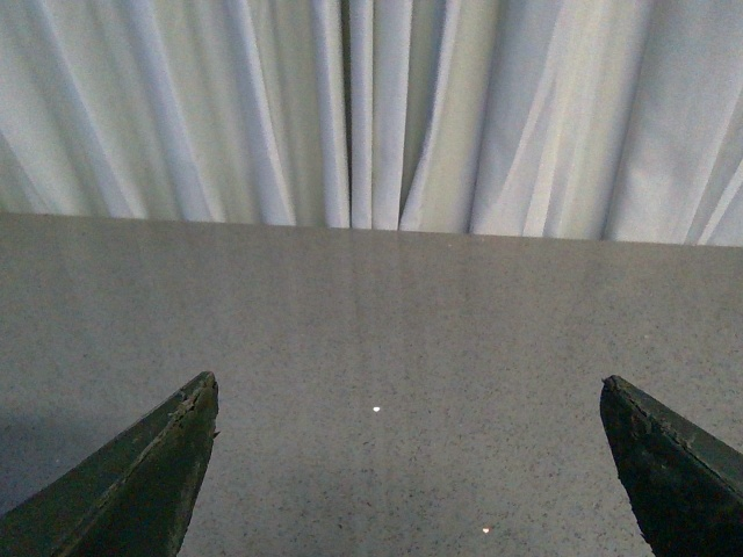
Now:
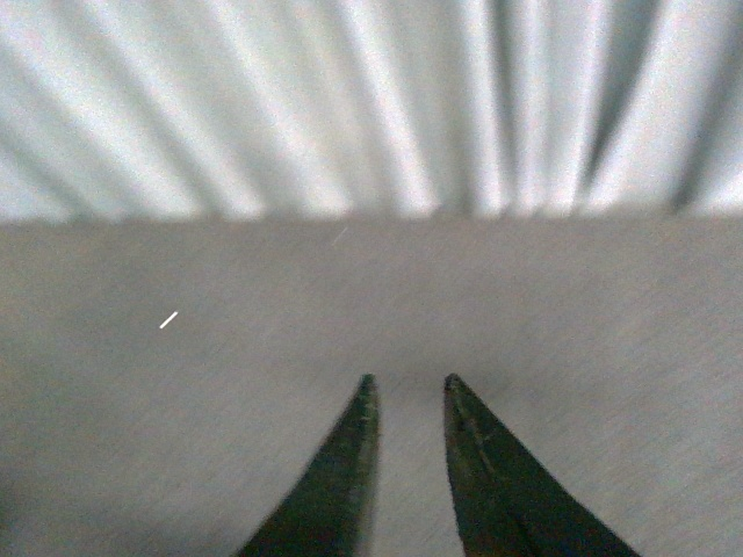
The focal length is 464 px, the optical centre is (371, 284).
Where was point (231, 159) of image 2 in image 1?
[130, 160]
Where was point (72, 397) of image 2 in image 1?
out of view
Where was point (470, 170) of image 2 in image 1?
[323, 188]
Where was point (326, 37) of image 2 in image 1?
[228, 72]
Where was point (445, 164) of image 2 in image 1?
[305, 183]
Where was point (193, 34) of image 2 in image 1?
[123, 51]
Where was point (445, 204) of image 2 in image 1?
[305, 224]
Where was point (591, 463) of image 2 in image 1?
[379, 350]
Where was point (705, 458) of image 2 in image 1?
[451, 345]
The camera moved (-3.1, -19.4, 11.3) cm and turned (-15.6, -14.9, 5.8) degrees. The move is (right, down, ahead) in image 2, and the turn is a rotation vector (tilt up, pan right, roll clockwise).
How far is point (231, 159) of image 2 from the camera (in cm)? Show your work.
Same point in image 1: (130, 160)
Lens distortion: small
With the camera's turn undone = (130, 160) rotated by (15.6, 14.9, -5.8) degrees = (234, 52)
Parallax in y = 52 - 159 = -107 px
Pixels from centre = 52 - 284 = -232 px
Depth = (focal length × move down - pixels from centre × move ahead) / parallax = (464 × (-19.4) - (-232) × 11.3) / (-107) = (-9001.6 - (-2621.6)) / (-107) = -6380 / (-107) = 59.6 cm
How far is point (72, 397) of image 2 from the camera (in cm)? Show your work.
Same point in image 1: out of view, so can't triangulate
Estimated depth ≈ 50.8 cm
